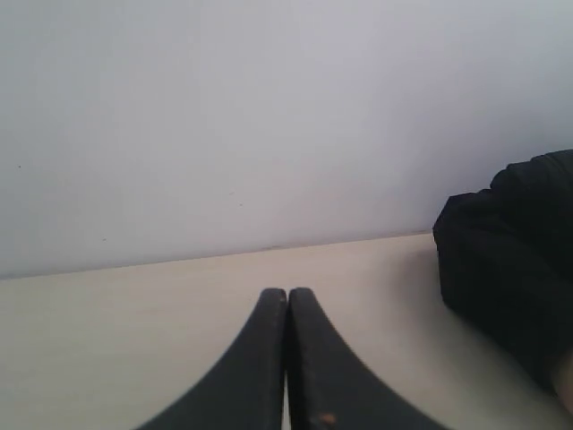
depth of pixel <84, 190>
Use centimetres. 62.4 cm
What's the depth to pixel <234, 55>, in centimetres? 58.6 cm
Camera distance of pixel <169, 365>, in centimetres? 46.0 cm
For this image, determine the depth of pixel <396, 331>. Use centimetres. 50.6 cm
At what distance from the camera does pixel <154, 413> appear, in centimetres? 40.1 cm
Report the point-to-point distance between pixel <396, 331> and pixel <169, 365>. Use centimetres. 25.1 cm
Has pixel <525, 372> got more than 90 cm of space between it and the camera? No
